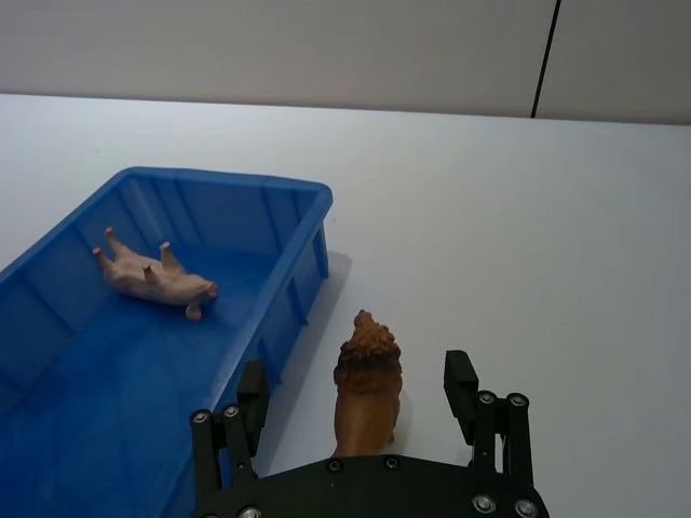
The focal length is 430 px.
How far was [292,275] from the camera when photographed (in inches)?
9.66

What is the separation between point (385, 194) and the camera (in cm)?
40.1

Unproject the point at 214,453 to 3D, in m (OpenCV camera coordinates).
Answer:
(-0.041, 0.062, 0.135)

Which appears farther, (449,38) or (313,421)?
(449,38)

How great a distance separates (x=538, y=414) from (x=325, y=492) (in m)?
0.18

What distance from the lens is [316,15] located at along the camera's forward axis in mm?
478

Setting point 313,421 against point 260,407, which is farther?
point 313,421

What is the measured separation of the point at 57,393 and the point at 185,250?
0.14m

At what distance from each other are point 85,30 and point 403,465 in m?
0.70

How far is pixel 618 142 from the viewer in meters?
0.42

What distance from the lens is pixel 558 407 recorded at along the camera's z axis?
0.795ft

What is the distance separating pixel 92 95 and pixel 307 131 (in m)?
0.39

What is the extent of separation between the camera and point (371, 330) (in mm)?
208

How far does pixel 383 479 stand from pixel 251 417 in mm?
62

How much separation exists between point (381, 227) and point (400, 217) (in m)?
0.02

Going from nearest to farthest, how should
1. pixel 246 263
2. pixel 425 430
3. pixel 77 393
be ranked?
pixel 425 430, pixel 77 393, pixel 246 263

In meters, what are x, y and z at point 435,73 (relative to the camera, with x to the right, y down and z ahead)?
(0.105, -0.212, 0.484)

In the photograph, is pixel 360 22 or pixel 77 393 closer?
pixel 77 393

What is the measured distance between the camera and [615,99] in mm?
443

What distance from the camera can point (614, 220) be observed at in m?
0.34

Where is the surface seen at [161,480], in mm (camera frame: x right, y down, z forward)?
(-71, 87, 165)

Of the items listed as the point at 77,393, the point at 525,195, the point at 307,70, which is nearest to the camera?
the point at 77,393

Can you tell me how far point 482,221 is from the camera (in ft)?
1.19
